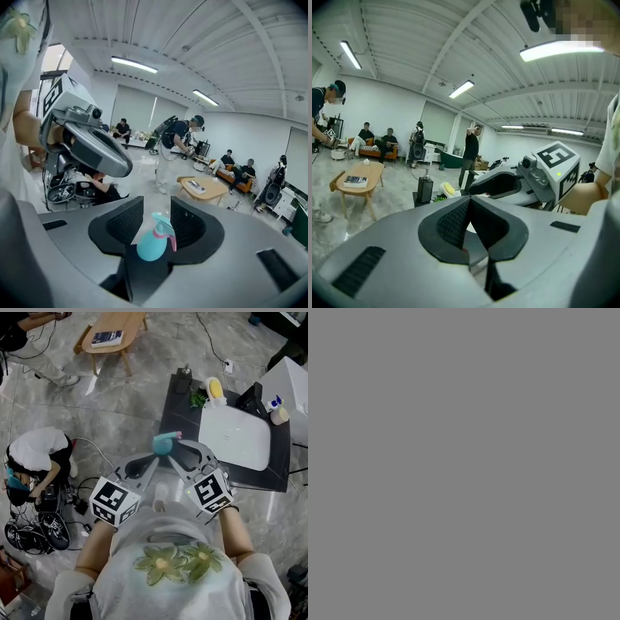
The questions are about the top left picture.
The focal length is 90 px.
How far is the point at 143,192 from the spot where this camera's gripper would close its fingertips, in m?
1.543

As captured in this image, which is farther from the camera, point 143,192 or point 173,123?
point 143,192

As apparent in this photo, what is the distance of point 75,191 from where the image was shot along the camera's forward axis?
0.913 metres

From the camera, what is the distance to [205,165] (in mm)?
3002

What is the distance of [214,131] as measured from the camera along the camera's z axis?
3529 mm

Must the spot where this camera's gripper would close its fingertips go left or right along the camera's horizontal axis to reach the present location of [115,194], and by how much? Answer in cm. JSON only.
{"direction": "left", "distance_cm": 45.1}

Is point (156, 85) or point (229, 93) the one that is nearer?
point (229, 93)

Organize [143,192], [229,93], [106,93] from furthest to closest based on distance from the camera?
1. [106,93]
2. [229,93]
3. [143,192]

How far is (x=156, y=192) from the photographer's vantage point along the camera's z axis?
1.586 metres

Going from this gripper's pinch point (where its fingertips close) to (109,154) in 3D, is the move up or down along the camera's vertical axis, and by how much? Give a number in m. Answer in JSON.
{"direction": "up", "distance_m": 0.051}

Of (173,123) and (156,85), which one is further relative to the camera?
(156,85)

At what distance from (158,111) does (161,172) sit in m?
3.142

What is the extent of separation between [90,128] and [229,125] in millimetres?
4370

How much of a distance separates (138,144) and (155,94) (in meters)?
2.279

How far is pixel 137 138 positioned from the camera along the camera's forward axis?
3.881 meters

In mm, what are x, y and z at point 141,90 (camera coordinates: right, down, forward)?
(-509, -2613, 3275)

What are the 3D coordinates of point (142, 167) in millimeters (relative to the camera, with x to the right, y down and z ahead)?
(-294, 360, 2382)

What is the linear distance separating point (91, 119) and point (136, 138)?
3844 mm

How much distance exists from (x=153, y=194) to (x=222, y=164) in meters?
2.612

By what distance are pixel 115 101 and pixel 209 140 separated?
4.398m

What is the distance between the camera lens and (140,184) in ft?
5.670

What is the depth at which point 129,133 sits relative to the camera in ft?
11.553

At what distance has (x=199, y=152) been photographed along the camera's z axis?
3.877m

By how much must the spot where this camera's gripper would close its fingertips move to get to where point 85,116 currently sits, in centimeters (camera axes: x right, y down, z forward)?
(-10.2, -11.1, 1.1)

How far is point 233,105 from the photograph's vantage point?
7.978 ft

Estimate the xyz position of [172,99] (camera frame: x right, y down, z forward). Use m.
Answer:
(0.816, -2.422, 3.645)

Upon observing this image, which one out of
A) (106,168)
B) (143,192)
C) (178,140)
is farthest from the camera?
(143,192)
